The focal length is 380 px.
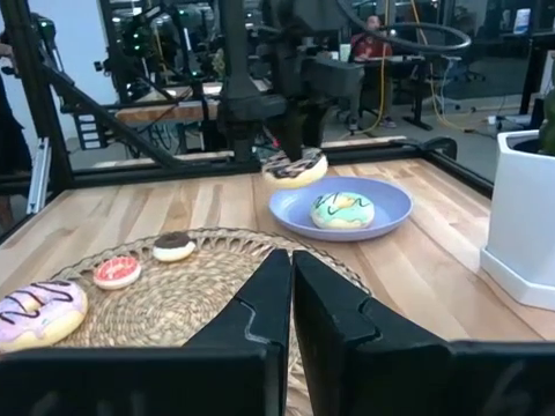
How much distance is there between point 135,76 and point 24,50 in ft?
4.31

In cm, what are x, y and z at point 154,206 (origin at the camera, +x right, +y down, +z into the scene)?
(-20.7, -0.3, 62.0)

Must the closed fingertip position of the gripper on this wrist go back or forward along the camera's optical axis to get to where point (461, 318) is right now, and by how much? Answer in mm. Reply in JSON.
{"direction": "forward", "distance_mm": 232}

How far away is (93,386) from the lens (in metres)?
0.03

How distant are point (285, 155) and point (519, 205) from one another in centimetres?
26.7

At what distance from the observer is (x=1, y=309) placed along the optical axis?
323 mm

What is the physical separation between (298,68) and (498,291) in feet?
1.05

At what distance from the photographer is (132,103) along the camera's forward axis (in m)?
1.78

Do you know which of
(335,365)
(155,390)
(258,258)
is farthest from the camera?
(258,258)

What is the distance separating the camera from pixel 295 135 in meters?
0.47

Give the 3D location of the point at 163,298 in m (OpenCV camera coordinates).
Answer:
(-0.116, 0.092, 0.377)

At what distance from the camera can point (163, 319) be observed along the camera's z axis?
0.35 metres

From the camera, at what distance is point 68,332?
0.33 meters

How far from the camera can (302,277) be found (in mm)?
88

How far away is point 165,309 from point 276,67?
300 mm

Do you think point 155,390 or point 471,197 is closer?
point 155,390

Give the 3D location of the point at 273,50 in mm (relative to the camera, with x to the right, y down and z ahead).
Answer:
(-5, -188, 445)

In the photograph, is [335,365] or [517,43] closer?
[335,365]

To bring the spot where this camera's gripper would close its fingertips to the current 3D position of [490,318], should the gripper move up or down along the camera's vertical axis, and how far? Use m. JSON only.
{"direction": "down", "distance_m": 0.080}

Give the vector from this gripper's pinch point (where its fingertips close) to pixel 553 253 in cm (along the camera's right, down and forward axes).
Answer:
(22.6, 2.1, 21.5)

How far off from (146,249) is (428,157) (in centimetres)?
56.5

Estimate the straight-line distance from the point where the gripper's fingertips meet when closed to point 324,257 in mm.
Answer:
336

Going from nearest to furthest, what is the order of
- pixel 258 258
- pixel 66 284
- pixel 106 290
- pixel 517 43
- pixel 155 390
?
pixel 155 390 → pixel 66 284 → pixel 106 290 → pixel 258 258 → pixel 517 43

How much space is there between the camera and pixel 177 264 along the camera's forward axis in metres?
0.44

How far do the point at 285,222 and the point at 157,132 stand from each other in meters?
1.34

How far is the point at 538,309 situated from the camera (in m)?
0.35

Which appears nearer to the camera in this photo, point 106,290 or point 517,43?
point 106,290
